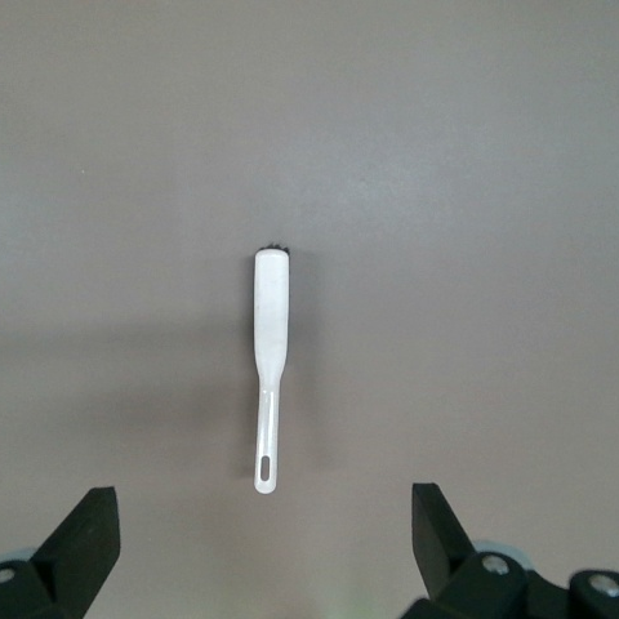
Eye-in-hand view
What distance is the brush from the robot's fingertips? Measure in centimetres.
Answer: 43
